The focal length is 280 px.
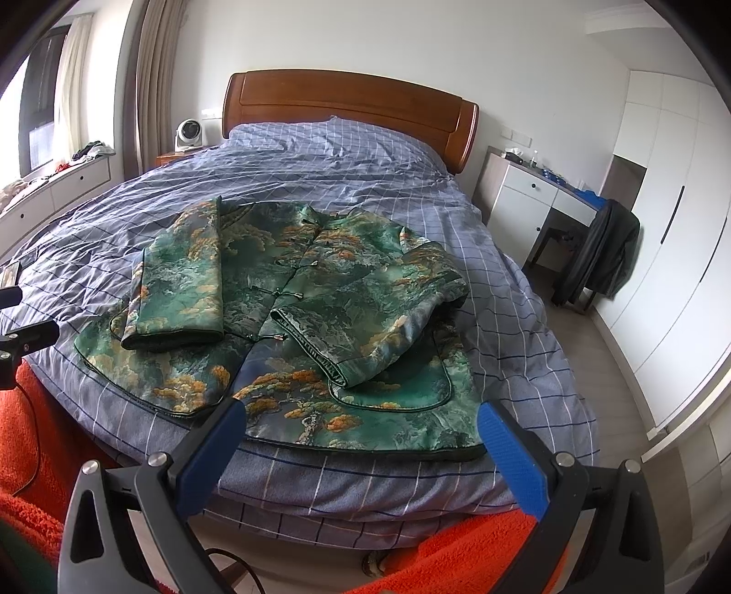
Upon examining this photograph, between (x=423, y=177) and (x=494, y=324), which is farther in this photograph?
(x=423, y=177)

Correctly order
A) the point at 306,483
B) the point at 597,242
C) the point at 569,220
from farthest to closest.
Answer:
the point at 569,220, the point at 597,242, the point at 306,483

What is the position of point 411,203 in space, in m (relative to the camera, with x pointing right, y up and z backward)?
(0.188, 0.412, -0.957)

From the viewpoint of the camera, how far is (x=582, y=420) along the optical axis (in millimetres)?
324

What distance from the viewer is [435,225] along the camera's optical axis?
803mm

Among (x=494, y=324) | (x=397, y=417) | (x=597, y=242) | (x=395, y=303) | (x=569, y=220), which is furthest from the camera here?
(x=569, y=220)

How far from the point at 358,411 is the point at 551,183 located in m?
1.944

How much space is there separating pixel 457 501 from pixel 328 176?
3.654 ft

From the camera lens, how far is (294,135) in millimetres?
1408

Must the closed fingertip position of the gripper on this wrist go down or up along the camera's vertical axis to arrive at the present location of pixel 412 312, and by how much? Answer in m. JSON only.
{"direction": "up", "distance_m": 0.042}

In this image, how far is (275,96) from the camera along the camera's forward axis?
145.6 centimetres

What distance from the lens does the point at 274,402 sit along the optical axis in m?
0.268

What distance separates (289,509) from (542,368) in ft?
1.410

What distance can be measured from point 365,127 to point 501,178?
0.904 metres

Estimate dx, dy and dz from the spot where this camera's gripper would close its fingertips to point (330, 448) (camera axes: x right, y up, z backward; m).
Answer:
(-0.028, -0.083, -0.108)

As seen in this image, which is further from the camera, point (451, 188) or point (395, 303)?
point (451, 188)

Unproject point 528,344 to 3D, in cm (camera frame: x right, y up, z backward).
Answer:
(30.4, -5.0, -44.2)

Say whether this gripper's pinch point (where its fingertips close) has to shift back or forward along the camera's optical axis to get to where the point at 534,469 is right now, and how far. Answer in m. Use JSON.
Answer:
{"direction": "back", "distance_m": 0.063}

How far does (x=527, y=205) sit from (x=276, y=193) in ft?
5.102

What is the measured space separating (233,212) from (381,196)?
0.554 meters

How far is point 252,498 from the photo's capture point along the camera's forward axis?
230mm

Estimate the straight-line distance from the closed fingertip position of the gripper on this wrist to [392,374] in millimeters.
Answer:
203

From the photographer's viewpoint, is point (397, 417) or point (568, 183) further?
point (568, 183)

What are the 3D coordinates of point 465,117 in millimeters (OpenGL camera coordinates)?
(715, 1350, -1468)

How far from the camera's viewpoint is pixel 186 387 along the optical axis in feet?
0.858

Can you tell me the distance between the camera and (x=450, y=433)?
0.261m

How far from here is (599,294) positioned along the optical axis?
1642 mm
